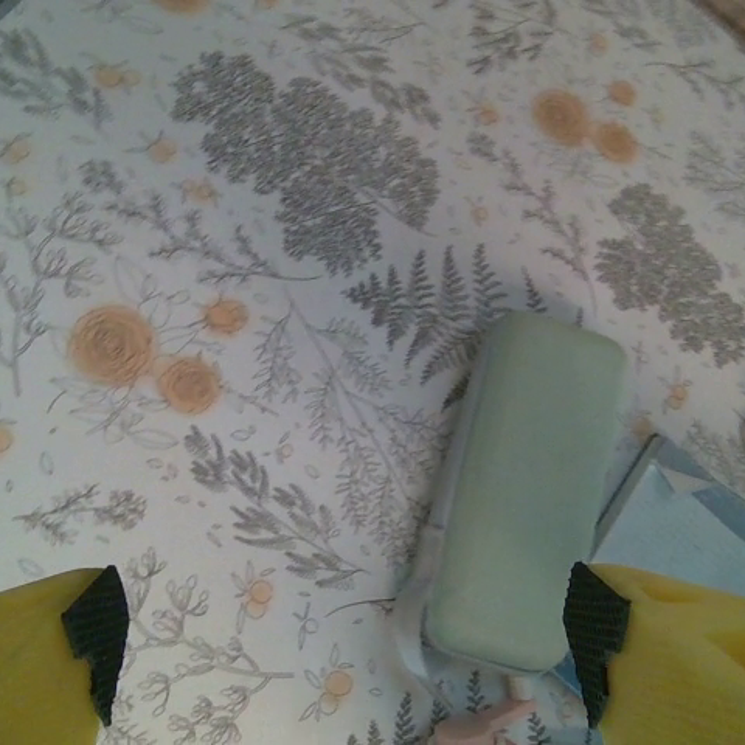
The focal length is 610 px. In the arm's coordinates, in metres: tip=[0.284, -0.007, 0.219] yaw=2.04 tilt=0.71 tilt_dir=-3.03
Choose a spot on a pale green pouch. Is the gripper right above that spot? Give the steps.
Pale green pouch: pixel (523, 481)
Spot straight below the gripper: (220, 534)
Error right in the image ~ 0.135 m
Error up in the image ~ 0.023 m
Image right, in the arm's axes = (cos(yaw), sin(yaw)) = (cos(2.04), sin(2.04)) = (-0.452, 0.892)
Image up, in the arm's axes = (-sin(yaw), cos(yaw)) = (-0.892, -0.452)
Move = error right * image right + error up * image up = 0.135 * (-0.452, 0.892) + 0.023 * (-0.892, -0.452) = (-0.082, 0.110) m
Goal = tip + move = (0.284, -0.007) + (-0.082, 0.110) = (0.202, 0.103) m
Distance to move = sqrt((-0.082)**2 + 0.110**2) = 0.137 m
Lined up (within 0.02 m)? 0.137 >= 0.02, so no
